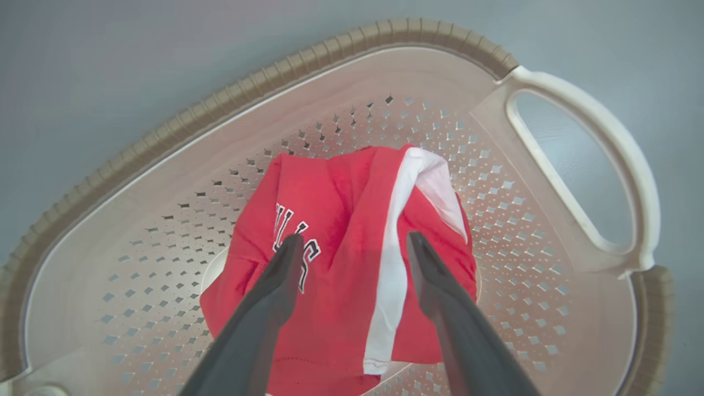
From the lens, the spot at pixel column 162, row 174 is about 108 millimetres away.
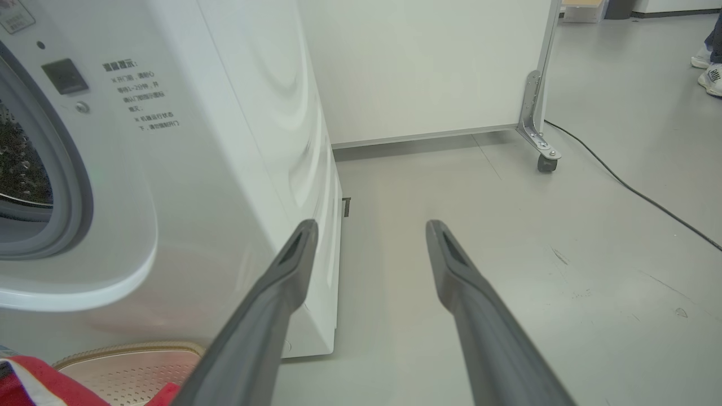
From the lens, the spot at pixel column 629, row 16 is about 1960 millimetres away.
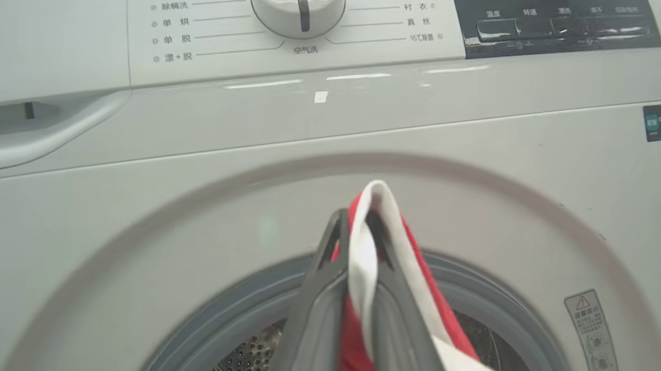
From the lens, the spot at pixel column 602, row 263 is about 201 millimetres away.
